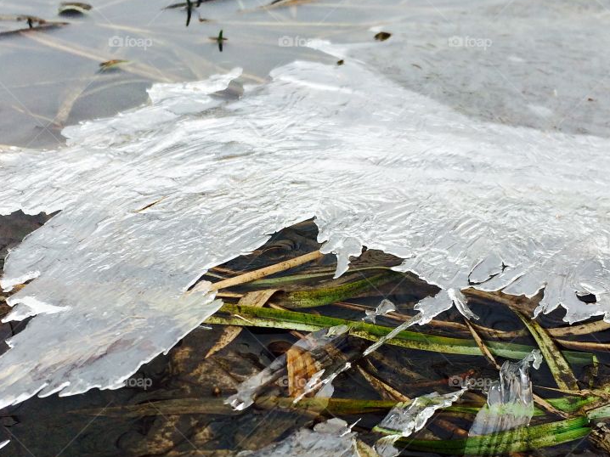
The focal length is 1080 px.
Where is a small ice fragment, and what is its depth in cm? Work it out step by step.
Position in the image: (410, 420)
Edge pixels: (374, 447), (462, 389)
Span in pixels = sqrt((462 - 374)^2 + (447 - 389)^2) = 105 px
Physical span ≈ 4.5 cm
Depth = focal length * physical span / span in pixels = 1080 * 4.5 / 105 = 46.3 cm
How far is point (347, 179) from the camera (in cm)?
58.6
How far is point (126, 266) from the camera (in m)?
0.523
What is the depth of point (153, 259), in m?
0.527
